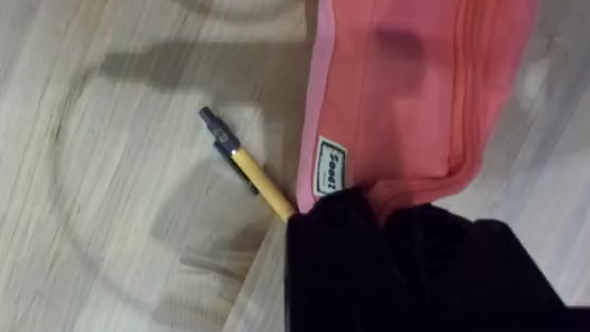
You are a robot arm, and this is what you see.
the point at (232, 48) camera depth: 9.5 in
the point at (544, 193) vs the point at (112, 72) nearer camera: The point at (112, 72)
the point at (520, 164) observed depth: 10.9 in
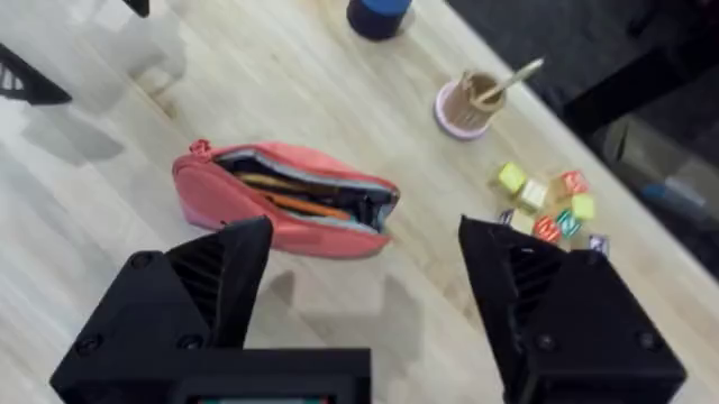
the point at (407, 265) camera depth: 19.2 in
the point at (73, 198) vs the point at (322, 73) nearer camera: The point at (73, 198)
the point at (608, 119) observed depth: 58.9 in
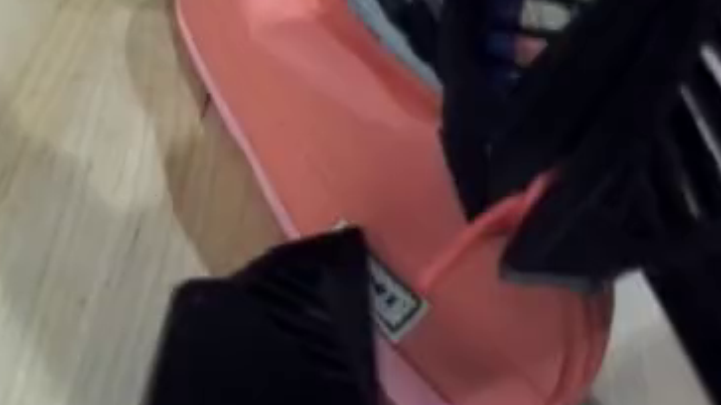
the point at (283, 112) camera depth: 8.3 in
the point at (414, 239) observed depth: 7.9 in
